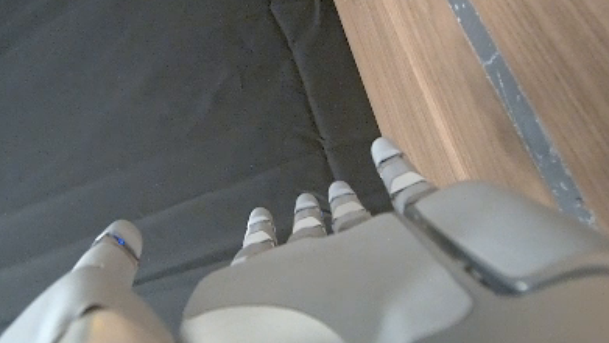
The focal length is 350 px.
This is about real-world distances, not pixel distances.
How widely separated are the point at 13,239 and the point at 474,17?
0.64 metres

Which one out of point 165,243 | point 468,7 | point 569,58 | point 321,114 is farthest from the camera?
point 321,114

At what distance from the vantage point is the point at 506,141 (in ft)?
0.73

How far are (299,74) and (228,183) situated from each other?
0.19 m

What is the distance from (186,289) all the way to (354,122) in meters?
0.31

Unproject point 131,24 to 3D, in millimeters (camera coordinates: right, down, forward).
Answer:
(-346, -271, 634)

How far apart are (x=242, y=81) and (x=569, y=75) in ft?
1.47

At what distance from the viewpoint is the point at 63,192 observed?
1.667ft

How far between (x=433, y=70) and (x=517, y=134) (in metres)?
0.10

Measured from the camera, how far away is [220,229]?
0.46 meters

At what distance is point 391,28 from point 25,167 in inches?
23.99

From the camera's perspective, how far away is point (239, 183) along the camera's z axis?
484mm

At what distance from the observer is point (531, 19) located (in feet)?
0.59

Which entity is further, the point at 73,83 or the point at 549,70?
the point at 73,83

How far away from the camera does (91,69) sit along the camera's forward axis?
0.60 meters

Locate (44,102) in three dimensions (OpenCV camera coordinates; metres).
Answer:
(-0.498, -0.121, 0.587)

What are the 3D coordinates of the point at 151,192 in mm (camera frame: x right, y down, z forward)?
(-231, 29, 493)

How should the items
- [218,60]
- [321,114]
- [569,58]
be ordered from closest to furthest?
[569,58] < [321,114] < [218,60]

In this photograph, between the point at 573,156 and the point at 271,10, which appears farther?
the point at 271,10

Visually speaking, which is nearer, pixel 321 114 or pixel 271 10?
pixel 321 114

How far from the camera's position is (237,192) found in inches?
18.88

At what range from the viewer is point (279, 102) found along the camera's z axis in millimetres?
526

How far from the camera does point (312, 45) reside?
557mm
